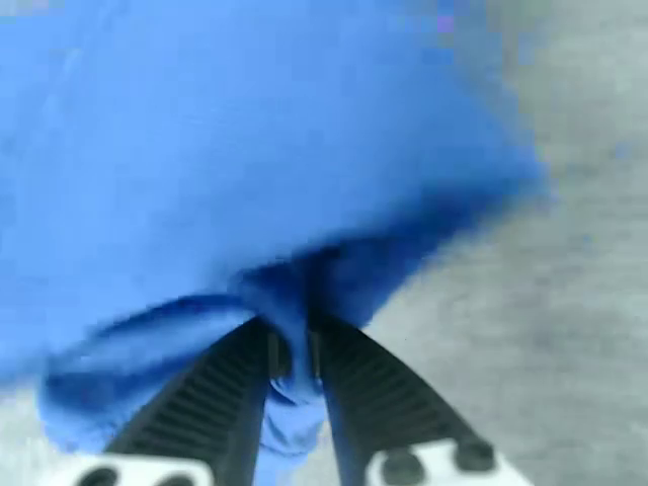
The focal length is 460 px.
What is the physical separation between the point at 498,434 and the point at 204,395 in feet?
0.416

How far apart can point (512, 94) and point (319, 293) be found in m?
0.085

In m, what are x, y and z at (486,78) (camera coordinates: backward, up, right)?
(-0.139, 0.050, 0.050)

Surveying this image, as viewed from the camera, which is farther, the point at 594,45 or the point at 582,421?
the point at 582,421

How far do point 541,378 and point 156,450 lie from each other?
0.140 meters

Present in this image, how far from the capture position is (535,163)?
0.146 m

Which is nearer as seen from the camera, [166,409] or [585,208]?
[166,409]

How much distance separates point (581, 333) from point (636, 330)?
1.9 cm

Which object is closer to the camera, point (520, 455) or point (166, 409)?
point (166, 409)

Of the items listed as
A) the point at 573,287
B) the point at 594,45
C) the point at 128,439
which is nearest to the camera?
the point at 128,439

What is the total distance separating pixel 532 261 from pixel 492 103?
2.14 inches

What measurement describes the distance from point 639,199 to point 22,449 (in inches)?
9.35

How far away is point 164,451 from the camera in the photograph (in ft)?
0.261

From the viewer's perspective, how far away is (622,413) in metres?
0.170

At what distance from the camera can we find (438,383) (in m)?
0.168

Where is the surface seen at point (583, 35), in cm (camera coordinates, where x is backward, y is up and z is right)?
(-13.6, 6.2, 7.7)

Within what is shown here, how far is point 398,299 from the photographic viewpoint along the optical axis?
0.516ft

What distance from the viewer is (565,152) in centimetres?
14.5

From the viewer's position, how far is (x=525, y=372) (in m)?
0.166

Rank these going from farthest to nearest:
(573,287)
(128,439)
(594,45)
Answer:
(573,287) > (594,45) > (128,439)

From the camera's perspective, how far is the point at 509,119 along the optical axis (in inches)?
5.61

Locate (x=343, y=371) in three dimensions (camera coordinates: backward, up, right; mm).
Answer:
(-108, -30, 5)

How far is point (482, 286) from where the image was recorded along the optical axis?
0.158m
